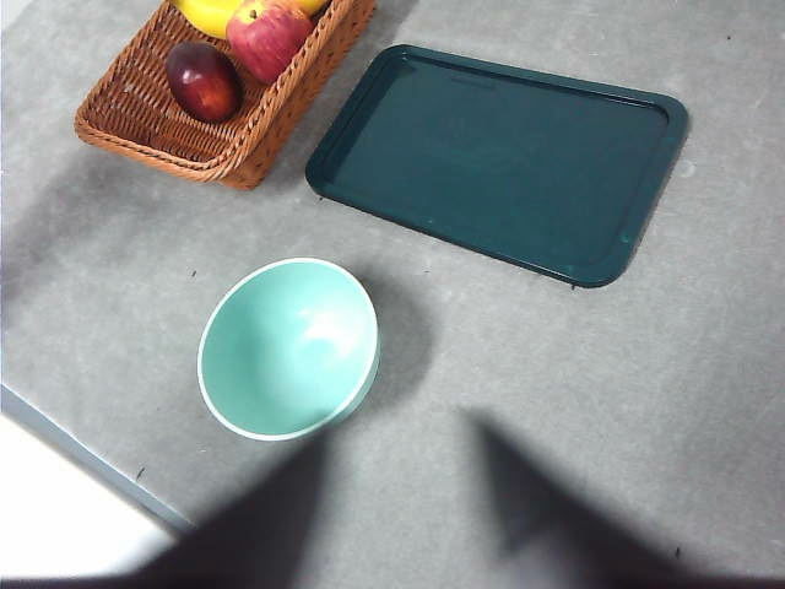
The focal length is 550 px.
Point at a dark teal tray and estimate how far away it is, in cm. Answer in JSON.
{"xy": [535, 171], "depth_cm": 41.4}
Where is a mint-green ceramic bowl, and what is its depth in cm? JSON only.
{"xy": [287, 365], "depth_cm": 39.4}
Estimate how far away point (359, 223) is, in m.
0.44
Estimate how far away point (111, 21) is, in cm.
65.0
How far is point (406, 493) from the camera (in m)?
0.34
